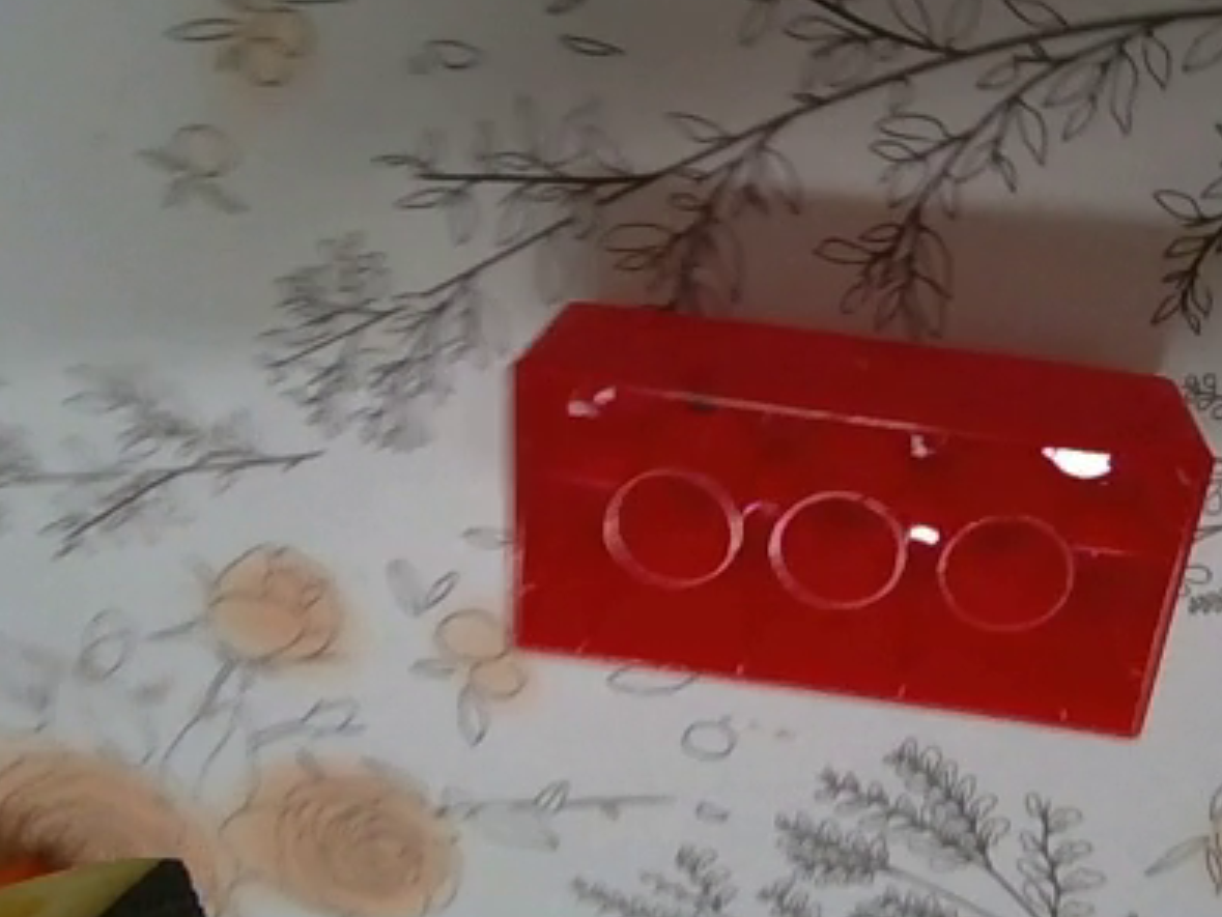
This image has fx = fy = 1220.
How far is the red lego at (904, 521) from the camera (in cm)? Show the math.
True size ≈ 6.2 cm
Edges: (517, 464), (1182, 563)
Size in the image = √((1182 − 517)² + (563 − 464)²) = 672 px
Depth = focal length × true size / size in the image = 1220 × 6.2 / 672 = 11.3 cm
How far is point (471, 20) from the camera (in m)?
0.12
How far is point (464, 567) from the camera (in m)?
0.15
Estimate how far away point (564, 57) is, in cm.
12.1
